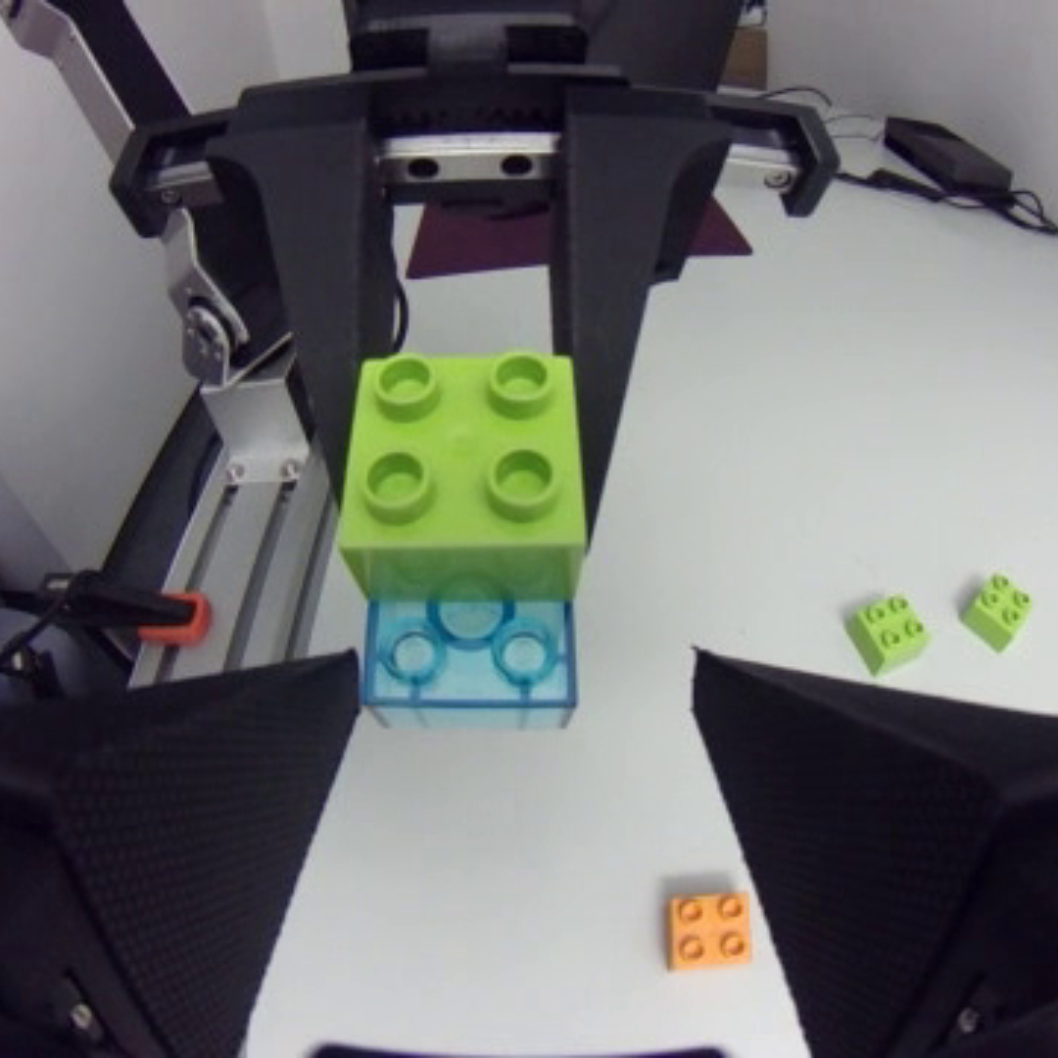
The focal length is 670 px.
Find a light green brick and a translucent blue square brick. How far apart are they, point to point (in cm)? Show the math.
Light green brick: pixel (465, 498), depth: about 8.7 cm
Translucent blue square brick: pixel (465, 659), depth: about 9.6 cm
Offset across the image: about 2.4 cm
Depth offset = 9.6 - 8.7 = 0.9 cm
Straight-line distance = sqrt(offset across the image^2 + depth offset^2) = sqrt(2.4^2 + 0.9^2) = 2.6 cm
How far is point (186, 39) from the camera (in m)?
1.393
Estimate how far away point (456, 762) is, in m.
0.293
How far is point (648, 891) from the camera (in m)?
0.243
